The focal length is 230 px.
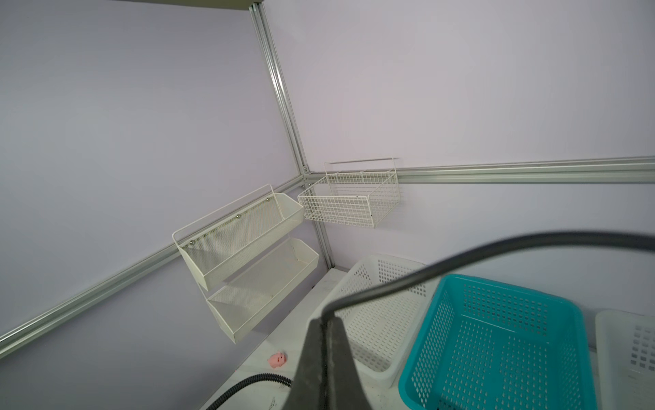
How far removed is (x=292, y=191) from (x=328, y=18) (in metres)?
0.517

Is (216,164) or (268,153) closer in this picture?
(216,164)

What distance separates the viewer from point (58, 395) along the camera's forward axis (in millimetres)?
468

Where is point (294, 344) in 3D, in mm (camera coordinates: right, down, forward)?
(-89, 422, 712)

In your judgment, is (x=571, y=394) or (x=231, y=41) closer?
(x=571, y=394)

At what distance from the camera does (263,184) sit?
2.597 feet

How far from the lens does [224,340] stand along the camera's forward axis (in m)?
0.709

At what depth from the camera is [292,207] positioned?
73.4cm

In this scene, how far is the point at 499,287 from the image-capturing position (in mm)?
565

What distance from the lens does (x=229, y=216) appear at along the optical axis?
68.7 centimetres

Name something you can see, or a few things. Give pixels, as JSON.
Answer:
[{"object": "long black cable", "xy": [567, 239]}]

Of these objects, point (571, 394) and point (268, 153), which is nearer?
point (571, 394)

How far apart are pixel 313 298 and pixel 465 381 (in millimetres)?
505

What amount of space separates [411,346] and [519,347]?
10.18 inches

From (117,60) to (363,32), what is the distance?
57.0 centimetres

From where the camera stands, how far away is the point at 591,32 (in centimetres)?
34.7

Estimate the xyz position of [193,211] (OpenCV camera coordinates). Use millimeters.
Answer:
(-361, 34, 639)

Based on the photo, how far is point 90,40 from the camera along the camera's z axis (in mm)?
484
